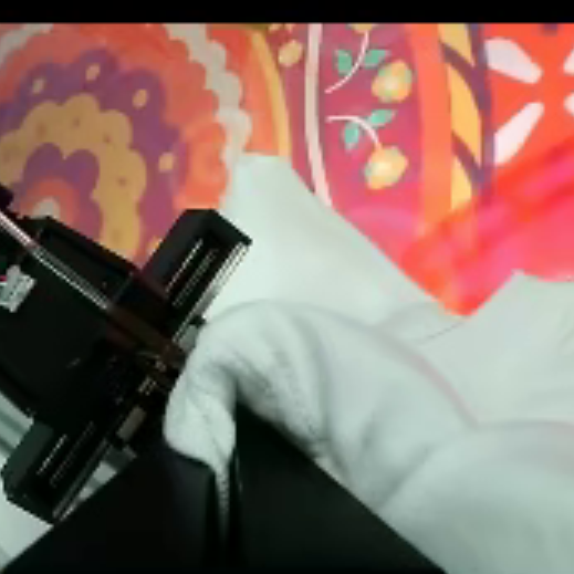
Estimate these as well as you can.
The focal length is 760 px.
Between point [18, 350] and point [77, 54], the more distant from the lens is point [77, 54].
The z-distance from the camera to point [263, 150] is 53.2 centimeters.
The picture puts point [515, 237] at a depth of 42.9 centimeters.
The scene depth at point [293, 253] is 49.1 centimeters.
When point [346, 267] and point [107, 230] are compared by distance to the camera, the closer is point [346, 267].
